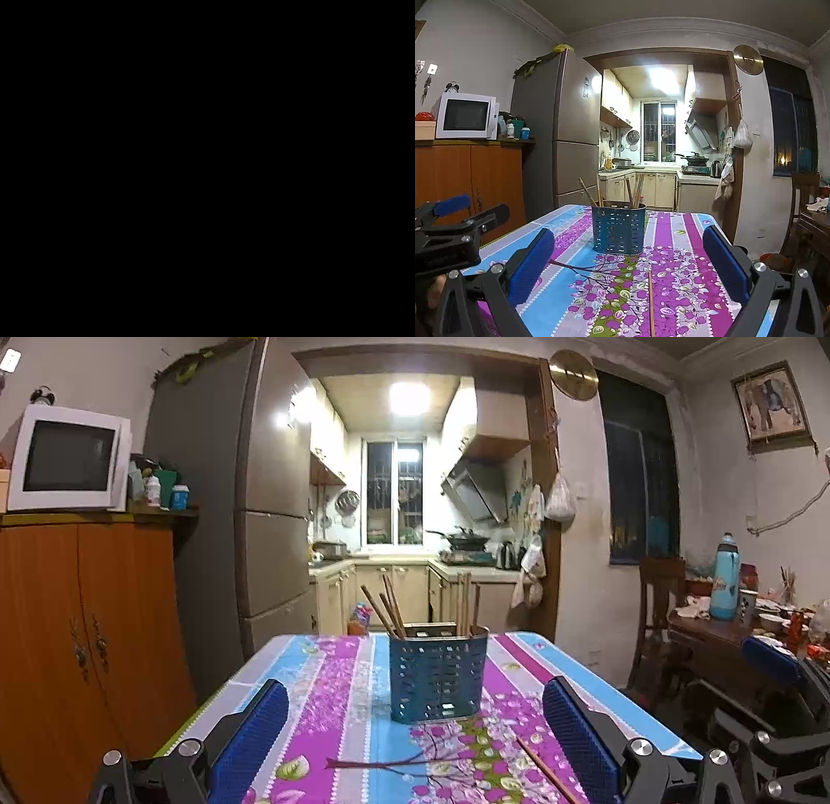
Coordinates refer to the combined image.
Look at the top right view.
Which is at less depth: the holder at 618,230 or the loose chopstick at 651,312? the loose chopstick
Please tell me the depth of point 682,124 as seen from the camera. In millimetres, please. 3606 mm
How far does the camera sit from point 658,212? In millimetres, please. 849 mm
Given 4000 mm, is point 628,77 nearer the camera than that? yes
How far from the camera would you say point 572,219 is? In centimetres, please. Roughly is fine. 75 cm
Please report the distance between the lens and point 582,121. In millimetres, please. 1330 mm
